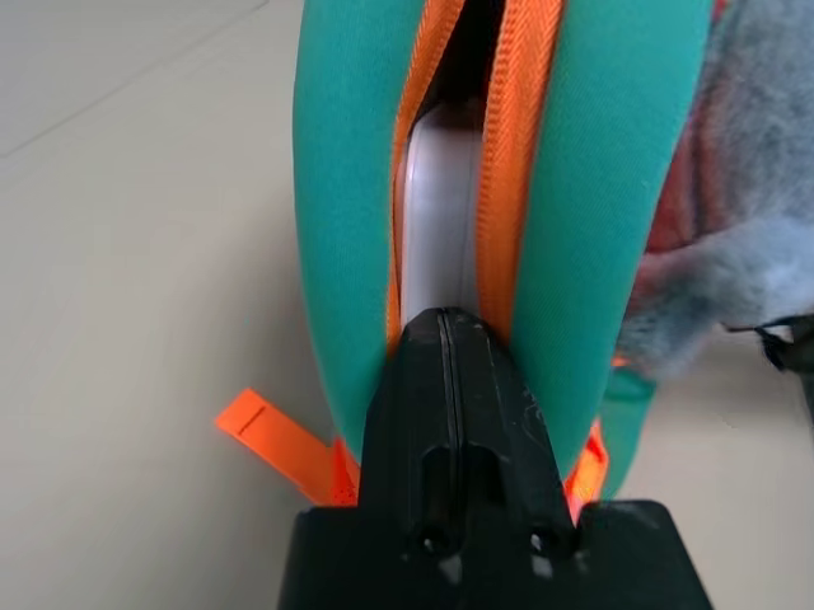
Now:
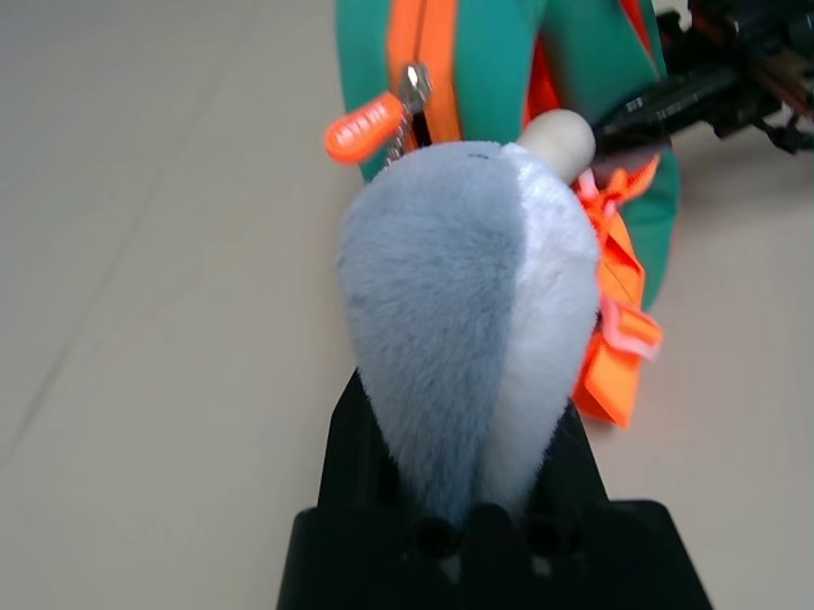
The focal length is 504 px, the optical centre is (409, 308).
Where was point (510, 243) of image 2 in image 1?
moved
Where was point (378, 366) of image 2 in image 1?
moved
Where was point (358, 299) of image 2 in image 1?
moved
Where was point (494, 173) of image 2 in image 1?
moved
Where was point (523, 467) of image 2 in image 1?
moved
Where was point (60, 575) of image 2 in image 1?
out of view
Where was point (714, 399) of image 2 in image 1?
out of view
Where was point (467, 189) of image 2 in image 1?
moved
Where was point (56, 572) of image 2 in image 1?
out of view
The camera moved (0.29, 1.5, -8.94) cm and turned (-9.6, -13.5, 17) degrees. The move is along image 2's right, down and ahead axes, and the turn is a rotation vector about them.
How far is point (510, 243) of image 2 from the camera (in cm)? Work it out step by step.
Match in image 1: it moved, so can't triangulate
Depth by eye: about 7.8 cm
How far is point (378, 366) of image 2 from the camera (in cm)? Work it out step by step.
Match in image 1: it moved, so can't triangulate
Depth by eye: about 8.0 cm
